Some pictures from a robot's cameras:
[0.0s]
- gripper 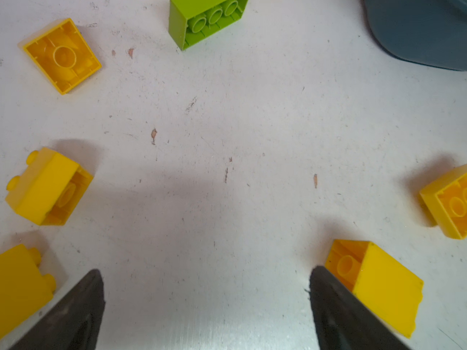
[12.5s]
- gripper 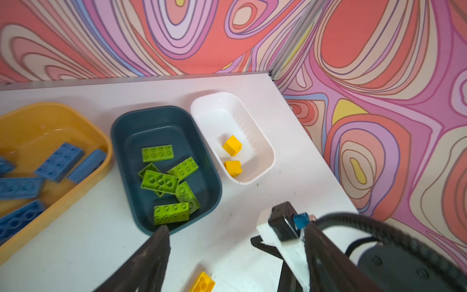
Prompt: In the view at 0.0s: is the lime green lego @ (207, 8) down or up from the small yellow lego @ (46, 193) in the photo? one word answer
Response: up

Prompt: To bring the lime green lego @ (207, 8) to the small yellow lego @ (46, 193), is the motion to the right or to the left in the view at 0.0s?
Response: left

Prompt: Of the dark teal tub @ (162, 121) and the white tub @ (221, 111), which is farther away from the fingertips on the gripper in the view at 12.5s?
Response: the white tub

